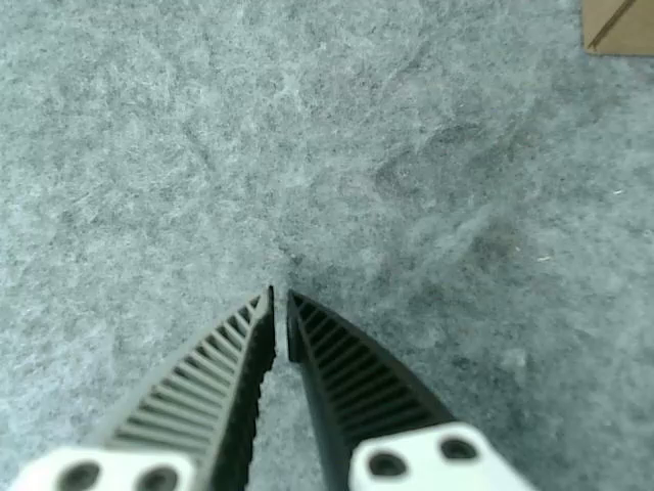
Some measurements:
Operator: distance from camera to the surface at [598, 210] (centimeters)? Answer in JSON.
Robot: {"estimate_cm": 15.1}
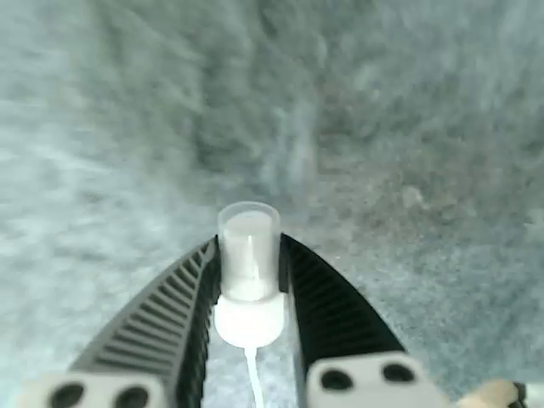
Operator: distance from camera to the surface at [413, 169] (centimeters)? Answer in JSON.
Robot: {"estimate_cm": 13.6}
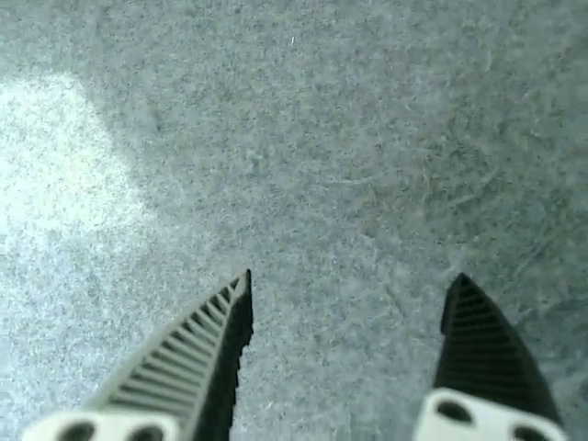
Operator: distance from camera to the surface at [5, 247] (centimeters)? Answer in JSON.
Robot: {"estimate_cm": 28.9}
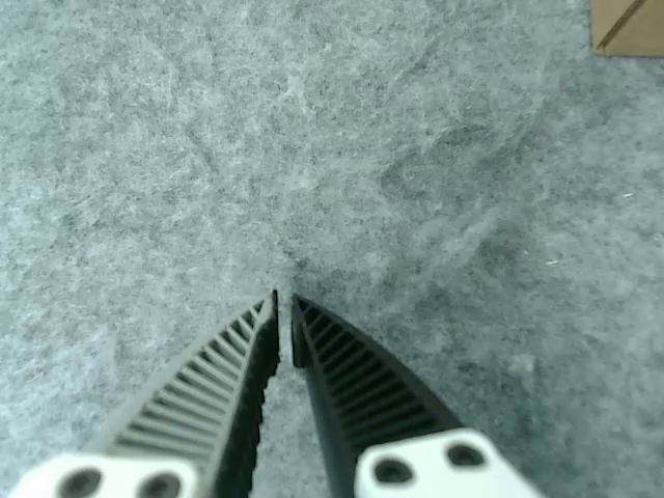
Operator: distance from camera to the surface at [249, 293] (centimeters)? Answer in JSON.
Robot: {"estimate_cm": 15.4}
